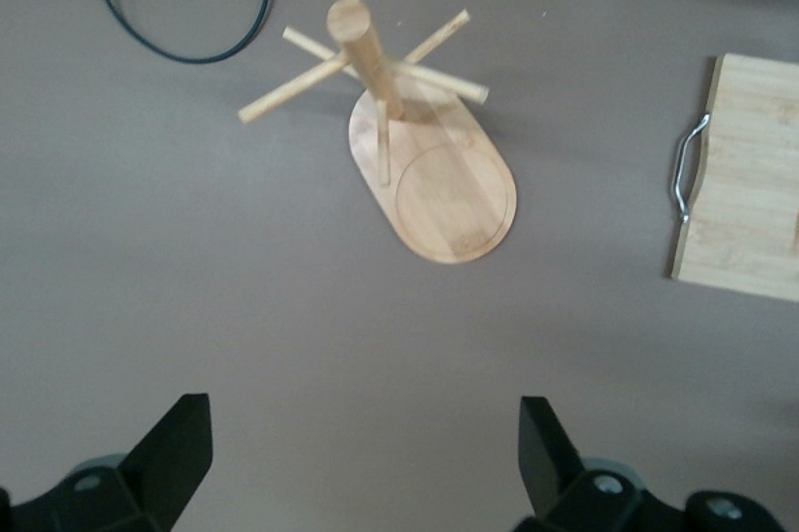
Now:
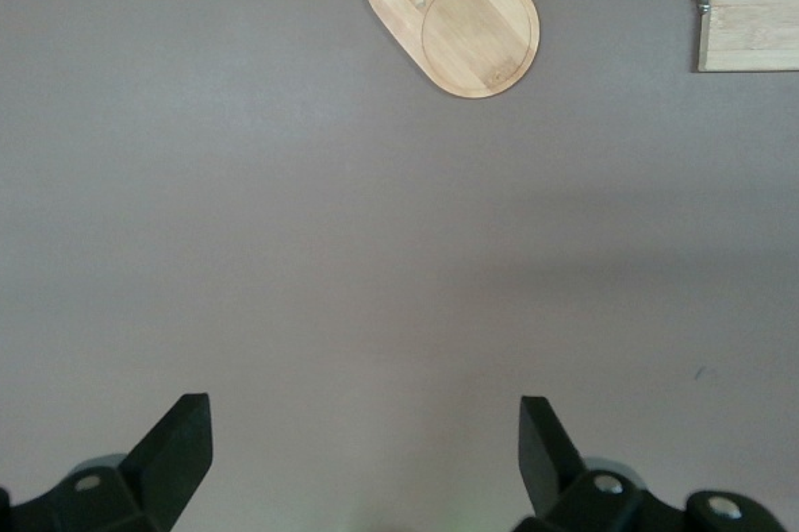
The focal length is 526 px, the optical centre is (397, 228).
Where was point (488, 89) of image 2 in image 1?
[455, 256]
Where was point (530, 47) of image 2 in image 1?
[504, 223]
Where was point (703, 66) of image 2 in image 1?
[676, 275]
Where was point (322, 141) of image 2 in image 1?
[278, 272]
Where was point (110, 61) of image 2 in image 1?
[85, 152]
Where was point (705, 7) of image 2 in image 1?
[684, 217]
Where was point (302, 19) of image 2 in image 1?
[282, 150]
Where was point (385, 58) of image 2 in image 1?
[357, 204]
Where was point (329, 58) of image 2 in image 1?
[301, 193]
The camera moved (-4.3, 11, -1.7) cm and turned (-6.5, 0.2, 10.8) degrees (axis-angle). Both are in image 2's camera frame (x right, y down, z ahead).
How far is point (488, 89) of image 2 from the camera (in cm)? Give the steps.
Match in image 1: (455, 256)
Lens distortion: small
Without the rotation = (455, 256) rotated by (6.5, -0.2, -10.8) degrees = (452, 185)
Shift in y = 185 − 89 = 96 px
Pixels from centre = 185 − 228 = -43 px
Depth = (focal length × move down − pixels from centre × move ahead) ÷ shift = (526 × 11 − (-43) × (-1.7)) ÷ 96 = (5786 − 73.1) ÷ 96 = 5712.9 ÷ 96 = 59.5 cm
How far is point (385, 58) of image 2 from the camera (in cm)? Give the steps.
Match in image 1: (357, 204)
Lens distortion: small
Without the rotation = (357, 204) rotated by (6.5, -0.2, -10.8) degrees = (345, 152)
Shift in y = 152 − 58 = 94 px
Pixels from centre = 152 − 228 = -76 px
Depth = (focal length × move down − pixels from centre × move ahead) ÷ shift = (526 × 11 − (-76) × (-1.7)) ÷ 94 = (5786 − 129.2) ÷ 94 = 5656.8 ÷ 94 = 60.2 cm
